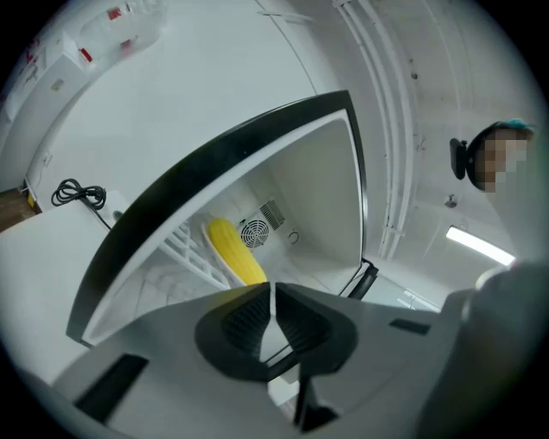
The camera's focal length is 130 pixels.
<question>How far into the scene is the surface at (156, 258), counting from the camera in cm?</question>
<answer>about 23 cm</answer>
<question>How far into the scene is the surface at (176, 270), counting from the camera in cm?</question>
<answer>about 26 cm</answer>
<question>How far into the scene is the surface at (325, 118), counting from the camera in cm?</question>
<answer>about 10 cm</answer>
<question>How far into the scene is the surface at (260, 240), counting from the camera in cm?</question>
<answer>about 36 cm</answer>
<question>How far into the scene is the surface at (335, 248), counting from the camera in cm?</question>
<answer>about 35 cm</answer>
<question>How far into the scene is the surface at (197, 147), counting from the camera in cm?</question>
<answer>about 7 cm</answer>
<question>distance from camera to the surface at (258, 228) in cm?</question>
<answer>about 34 cm</answer>
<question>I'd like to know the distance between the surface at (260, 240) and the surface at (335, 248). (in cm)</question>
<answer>about 21 cm</answer>
